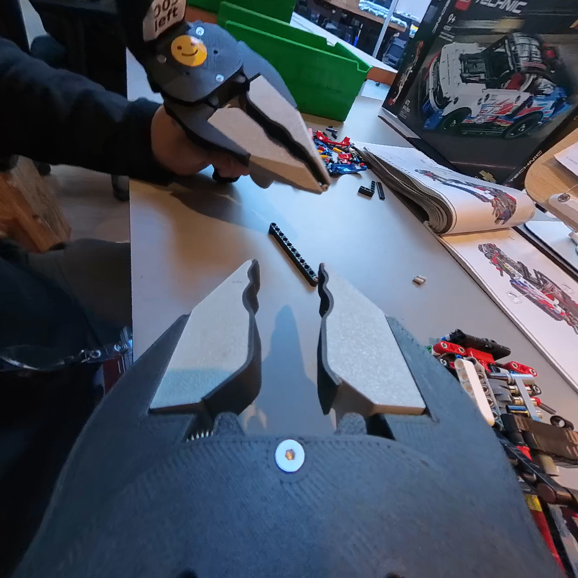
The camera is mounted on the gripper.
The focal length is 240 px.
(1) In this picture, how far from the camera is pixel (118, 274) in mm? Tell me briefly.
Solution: That's 288 millimetres.
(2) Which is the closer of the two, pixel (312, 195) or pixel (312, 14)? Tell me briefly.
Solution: Pixel (312, 195) is closer to the camera.
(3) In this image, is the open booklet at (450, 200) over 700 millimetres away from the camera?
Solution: No.
